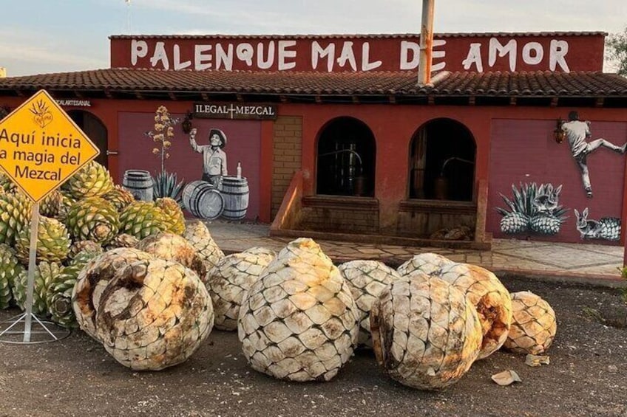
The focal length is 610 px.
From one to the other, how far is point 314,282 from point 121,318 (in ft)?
4.52

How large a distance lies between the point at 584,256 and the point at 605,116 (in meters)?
3.14

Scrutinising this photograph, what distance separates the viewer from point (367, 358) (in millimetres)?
4906

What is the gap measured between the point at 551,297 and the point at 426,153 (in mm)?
7835

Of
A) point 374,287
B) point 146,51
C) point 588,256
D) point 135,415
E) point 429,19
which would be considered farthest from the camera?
point 146,51

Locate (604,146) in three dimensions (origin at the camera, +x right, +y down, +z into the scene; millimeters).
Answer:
(5812, -1241, 12141)

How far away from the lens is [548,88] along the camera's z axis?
12.1 meters

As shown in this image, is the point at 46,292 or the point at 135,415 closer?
the point at 135,415

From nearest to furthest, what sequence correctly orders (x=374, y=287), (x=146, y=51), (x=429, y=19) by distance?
(x=374, y=287)
(x=429, y=19)
(x=146, y=51)

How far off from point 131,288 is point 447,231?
9170mm

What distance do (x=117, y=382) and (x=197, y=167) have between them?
34.0 feet

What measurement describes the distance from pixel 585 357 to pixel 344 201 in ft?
28.5

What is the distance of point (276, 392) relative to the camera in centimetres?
414

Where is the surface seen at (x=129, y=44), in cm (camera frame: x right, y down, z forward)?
(-547, -489, 1809)

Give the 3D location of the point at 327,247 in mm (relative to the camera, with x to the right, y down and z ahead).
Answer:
(257, 697, 10812)

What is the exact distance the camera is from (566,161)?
12375 mm

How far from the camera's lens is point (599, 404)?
4152 millimetres

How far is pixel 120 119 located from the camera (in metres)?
14.5

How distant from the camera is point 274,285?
4246 mm

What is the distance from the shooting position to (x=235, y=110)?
13.9m

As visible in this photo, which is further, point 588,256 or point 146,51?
point 146,51

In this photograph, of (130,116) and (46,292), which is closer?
(46,292)

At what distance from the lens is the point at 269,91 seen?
13133 millimetres
